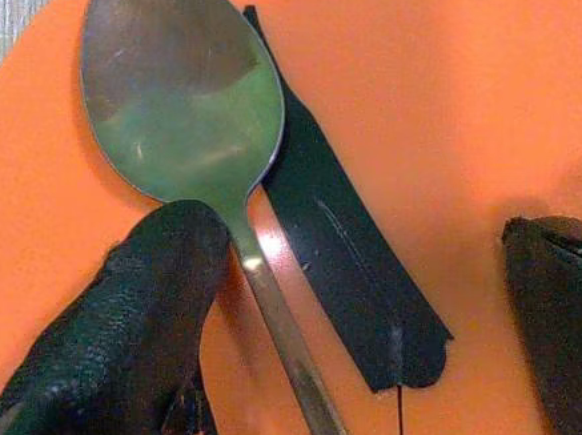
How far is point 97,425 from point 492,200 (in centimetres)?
8.0

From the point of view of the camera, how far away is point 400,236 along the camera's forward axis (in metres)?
0.106

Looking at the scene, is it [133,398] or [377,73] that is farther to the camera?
[377,73]

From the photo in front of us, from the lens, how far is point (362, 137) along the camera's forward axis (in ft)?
0.372

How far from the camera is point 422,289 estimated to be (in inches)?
4.00

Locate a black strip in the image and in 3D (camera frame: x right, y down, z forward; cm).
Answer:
(340, 265), at (0.9, 0.9, 10.4)

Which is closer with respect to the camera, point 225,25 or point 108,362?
point 108,362

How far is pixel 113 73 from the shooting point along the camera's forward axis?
115 millimetres

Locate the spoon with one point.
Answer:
(181,99)

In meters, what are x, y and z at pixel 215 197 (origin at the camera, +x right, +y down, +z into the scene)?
(-0.015, -0.004, 0.108)

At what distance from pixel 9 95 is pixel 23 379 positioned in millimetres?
88

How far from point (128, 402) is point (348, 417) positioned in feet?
0.143

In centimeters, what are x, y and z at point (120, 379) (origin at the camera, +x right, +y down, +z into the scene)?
(-1.9, 1.8, 6.2)

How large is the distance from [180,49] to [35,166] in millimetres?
39

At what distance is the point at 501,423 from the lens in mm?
91

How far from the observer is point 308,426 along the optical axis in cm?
9.5

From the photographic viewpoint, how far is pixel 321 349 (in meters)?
0.100

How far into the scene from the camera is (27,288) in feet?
0.353
